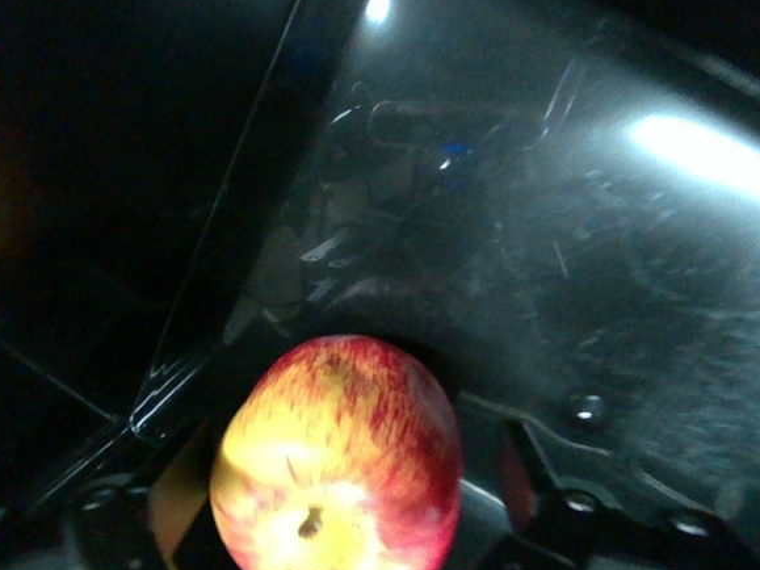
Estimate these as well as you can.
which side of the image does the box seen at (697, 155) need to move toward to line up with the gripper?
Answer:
left
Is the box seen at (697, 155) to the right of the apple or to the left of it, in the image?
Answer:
right
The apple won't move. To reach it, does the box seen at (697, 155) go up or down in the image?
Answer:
down
